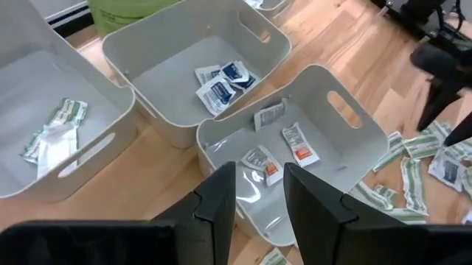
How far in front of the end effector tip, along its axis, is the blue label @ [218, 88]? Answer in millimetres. 234 millimetres
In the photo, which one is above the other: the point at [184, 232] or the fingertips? the fingertips
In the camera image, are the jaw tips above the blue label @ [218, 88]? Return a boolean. false
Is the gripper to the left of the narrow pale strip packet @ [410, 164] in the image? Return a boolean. true
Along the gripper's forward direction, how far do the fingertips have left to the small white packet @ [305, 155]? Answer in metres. 0.201 metres
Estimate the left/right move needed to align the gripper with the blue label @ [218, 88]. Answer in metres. left by 0.037 metres
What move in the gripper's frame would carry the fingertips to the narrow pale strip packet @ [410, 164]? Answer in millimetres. right by 258 millimetres, down by 114 millimetres, forward by 234 millimetres
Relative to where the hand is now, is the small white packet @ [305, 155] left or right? right
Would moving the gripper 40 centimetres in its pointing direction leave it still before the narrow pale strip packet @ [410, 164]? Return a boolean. false
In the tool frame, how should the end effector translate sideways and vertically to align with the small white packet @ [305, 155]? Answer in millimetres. right by 82 millimetres, down by 84 millimetres
